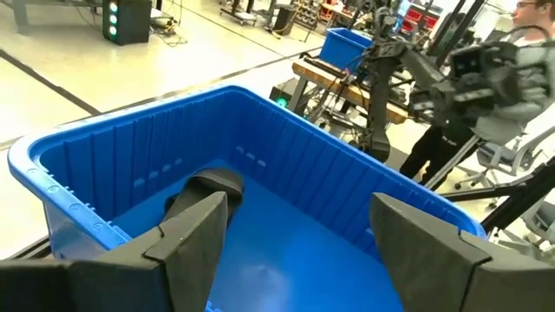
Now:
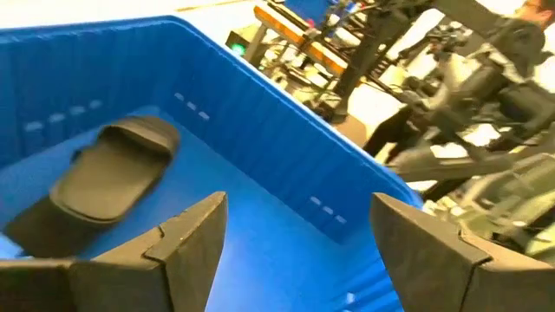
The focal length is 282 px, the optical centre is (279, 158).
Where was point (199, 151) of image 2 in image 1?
[260, 194]
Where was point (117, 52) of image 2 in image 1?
[195, 119]
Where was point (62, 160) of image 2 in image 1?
[158, 207]
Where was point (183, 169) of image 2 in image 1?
[248, 210]
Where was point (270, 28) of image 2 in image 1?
[309, 80]
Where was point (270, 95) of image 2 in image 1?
[318, 139]
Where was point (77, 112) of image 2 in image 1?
[166, 169]
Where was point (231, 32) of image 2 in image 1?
[273, 88]
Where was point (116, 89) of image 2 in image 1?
[193, 148]
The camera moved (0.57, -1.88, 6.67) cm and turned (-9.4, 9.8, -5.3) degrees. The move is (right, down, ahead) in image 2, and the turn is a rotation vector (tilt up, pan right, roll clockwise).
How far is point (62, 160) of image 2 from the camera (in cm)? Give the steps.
In image 1: (158, 207)
Lens distortion: small
With the camera's turn undone = (158, 207) rotated by (9.4, -9.8, 5.3) degrees = (95, 148)
Parallax in x = 95 − 62 = 33 px
Pixels from centre = 95 − 279 = -184 px
Depth = (focal length × move right − pixels from centre × move ahead) / parallax = (282 × 0.57 − (-184) × 6.67) / 33 = (160.74 − (-1227.28)) / 33 = 1388.02 / 33 = 42.1 cm
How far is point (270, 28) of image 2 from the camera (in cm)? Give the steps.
In image 1: (309, 80)
Lens distortion: small
With the camera's turn undone = (309, 80) rotated by (9.4, -9.8, 5.3) degrees = (271, 29)
Parallax in x = 271 − 270 = 1 px, too small to triangulate
Depth by eye ≈ 162.2 cm
